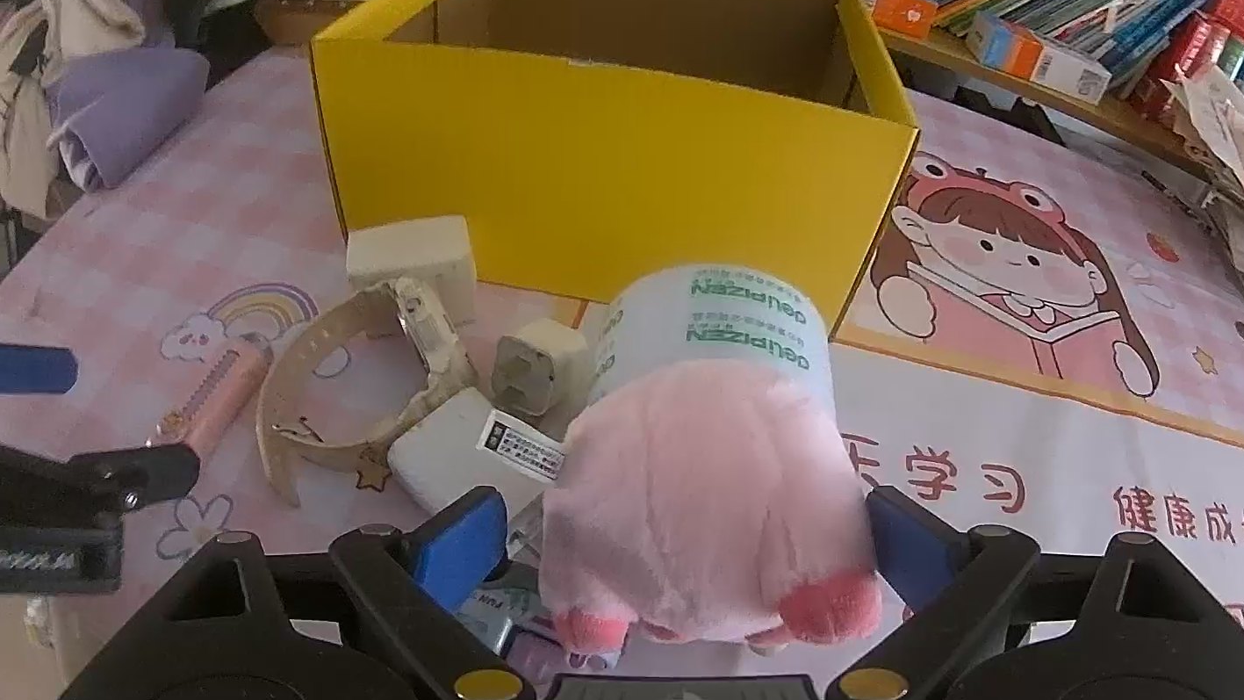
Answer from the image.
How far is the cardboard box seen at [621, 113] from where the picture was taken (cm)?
approx. 22.8 centimeters
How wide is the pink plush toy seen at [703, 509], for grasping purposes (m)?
approx. 0.071 meters
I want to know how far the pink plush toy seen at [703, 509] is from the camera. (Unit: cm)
approx. 13.4 centimeters
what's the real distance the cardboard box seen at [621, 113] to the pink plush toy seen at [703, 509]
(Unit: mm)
approx. 152 millimeters
